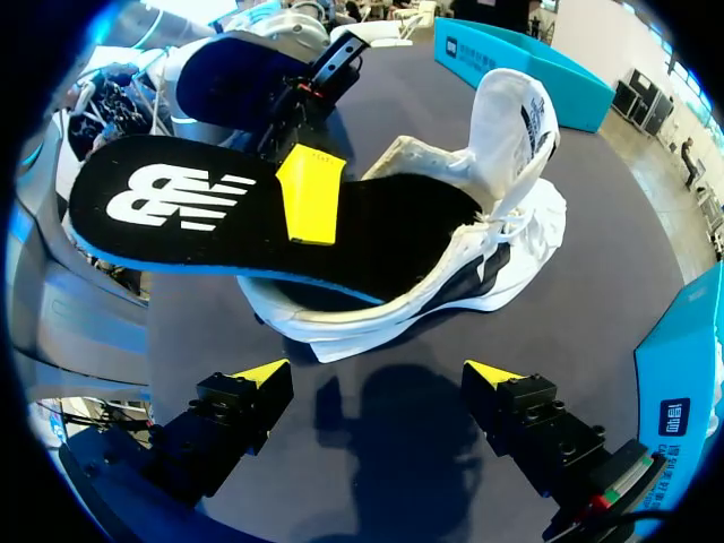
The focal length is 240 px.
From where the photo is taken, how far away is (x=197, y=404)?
0.055 metres

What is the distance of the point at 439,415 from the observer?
0.171 m

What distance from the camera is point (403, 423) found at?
171mm

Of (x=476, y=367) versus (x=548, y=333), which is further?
(x=548, y=333)

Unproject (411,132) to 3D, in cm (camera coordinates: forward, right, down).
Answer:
(29.3, 4.8, -20.8)

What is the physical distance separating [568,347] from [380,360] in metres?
0.190

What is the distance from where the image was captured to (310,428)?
17.5 centimetres

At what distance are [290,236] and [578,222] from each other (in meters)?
0.331

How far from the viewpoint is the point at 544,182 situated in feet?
0.583

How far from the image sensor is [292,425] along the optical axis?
0.577 ft

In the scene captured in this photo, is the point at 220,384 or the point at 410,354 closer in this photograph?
the point at 220,384

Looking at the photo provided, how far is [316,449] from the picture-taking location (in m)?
0.167

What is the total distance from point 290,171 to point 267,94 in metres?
0.078

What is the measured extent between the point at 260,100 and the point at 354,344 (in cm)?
18.9

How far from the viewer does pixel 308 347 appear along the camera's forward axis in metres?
0.201

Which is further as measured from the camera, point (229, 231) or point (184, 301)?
point (184, 301)

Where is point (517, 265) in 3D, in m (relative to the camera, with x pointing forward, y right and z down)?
(0.165, 0.110, -0.010)
